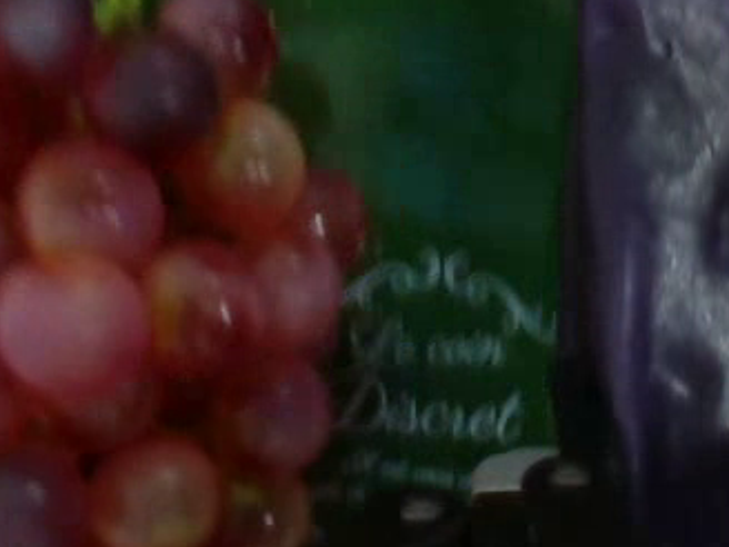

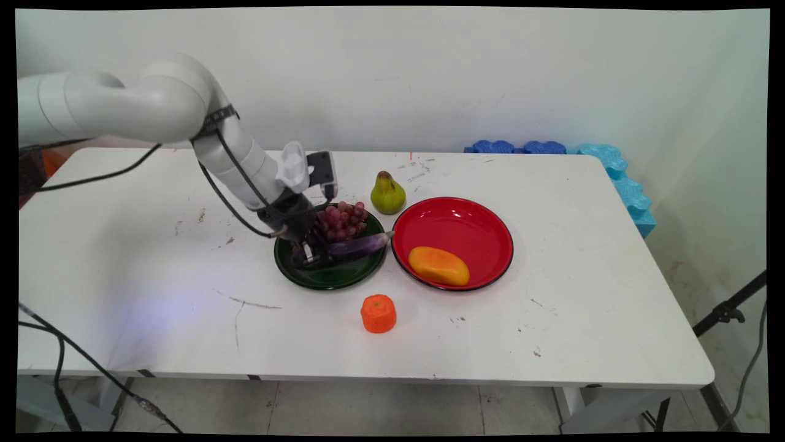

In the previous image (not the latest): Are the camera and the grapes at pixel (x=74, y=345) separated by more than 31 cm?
No.
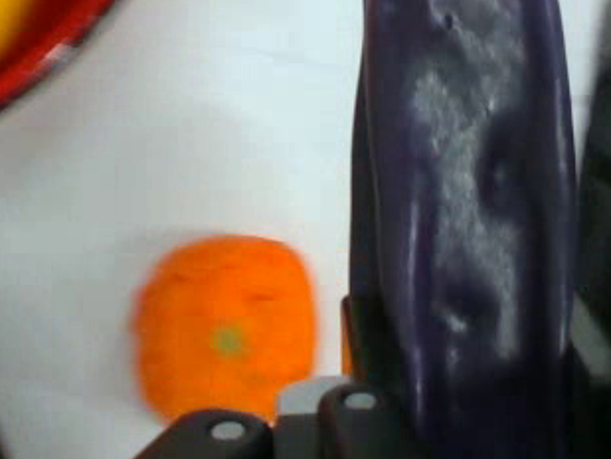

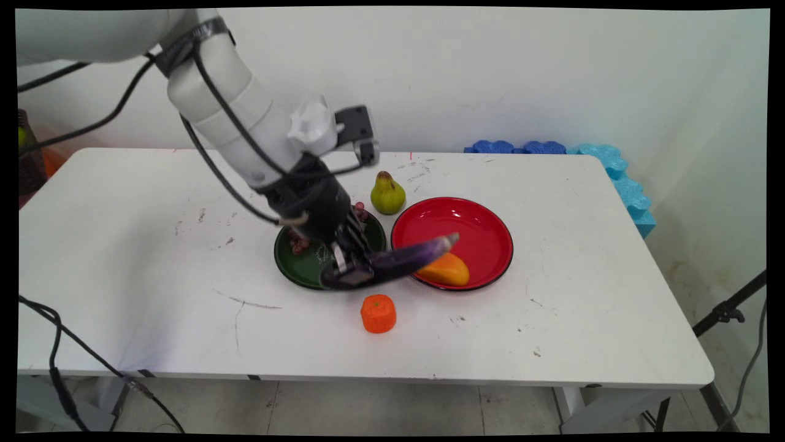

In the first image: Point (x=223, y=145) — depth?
Point (x=223, y=145) has a depth from the camera of 22.6 cm.
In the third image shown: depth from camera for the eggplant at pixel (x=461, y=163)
Relative to the camera, the eggplant at pixel (x=461, y=163) sits at a depth of 17.7 cm.
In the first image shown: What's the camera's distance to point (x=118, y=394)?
Point (x=118, y=394) sits 21.4 cm from the camera.
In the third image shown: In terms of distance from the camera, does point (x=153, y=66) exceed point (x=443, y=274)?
Yes.
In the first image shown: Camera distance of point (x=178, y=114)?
The range from the camera to point (x=178, y=114) is 22.2 cm.
